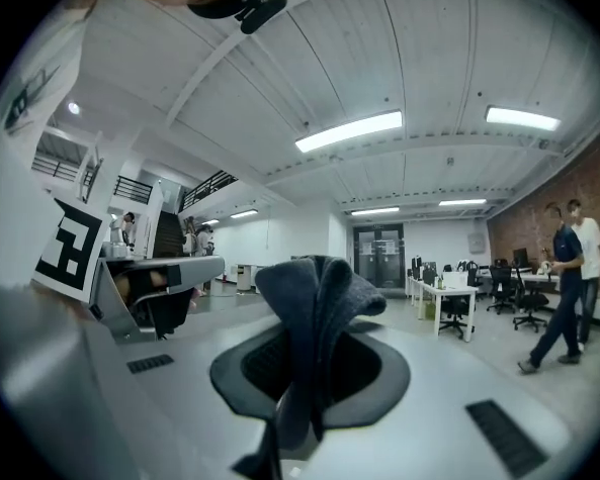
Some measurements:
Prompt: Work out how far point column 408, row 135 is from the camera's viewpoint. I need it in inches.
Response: 63.0 inches

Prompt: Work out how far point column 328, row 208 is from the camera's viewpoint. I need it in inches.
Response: 143.5 inches

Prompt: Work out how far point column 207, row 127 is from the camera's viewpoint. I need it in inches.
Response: 70.5 inches

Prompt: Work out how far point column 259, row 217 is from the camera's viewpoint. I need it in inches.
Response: 192.3 inches

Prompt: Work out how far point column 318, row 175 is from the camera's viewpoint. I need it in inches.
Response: 117.6 inches

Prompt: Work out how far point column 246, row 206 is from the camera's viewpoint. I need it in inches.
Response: 190.7 inches

